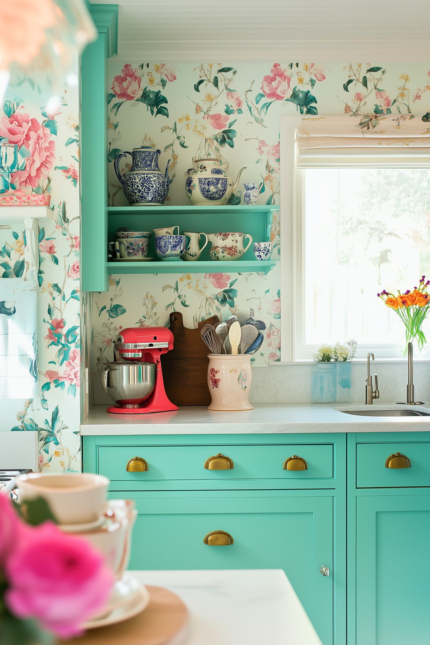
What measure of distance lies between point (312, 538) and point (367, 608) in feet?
1.09

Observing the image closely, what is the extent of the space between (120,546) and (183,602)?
22 centimetres

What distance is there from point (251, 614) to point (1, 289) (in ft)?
5.37

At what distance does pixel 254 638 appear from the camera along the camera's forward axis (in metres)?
0.70

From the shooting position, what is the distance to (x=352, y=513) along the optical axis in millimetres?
2166

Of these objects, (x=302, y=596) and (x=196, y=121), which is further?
(x=196, y=121)

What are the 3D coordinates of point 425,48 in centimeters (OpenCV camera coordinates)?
(98, -127, 272)

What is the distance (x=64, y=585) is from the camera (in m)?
0.33

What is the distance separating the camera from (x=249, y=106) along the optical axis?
9.00 feet

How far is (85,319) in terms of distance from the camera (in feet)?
7.72

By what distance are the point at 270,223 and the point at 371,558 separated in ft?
4.68

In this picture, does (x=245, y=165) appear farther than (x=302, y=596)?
Yes

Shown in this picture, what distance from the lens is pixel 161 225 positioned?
2732mm

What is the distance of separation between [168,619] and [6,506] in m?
0.38

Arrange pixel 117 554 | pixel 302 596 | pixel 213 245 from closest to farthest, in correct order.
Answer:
1. pixel 117 554
2. pixel 302 596
3. pixel 213 245

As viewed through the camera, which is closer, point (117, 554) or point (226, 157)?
point (117, 554)

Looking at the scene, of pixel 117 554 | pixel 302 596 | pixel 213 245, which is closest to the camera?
pixel 117 554

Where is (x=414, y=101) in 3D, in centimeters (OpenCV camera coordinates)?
(95, -105, 278)

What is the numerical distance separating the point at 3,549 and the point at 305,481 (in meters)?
1.90

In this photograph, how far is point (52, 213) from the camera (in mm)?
2131

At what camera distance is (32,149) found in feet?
6.95

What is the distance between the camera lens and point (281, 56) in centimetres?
272

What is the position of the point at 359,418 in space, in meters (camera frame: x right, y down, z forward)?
(0.56, 0.37, 2.25)
